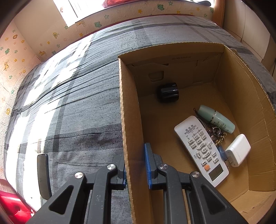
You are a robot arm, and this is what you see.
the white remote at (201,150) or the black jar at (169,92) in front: The white remote
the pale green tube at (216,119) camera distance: 0.152 metres
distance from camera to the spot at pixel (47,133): 0.263 metres
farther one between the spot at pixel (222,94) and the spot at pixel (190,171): The spot at pixel (222,94)
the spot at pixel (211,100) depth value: 0.192 metres
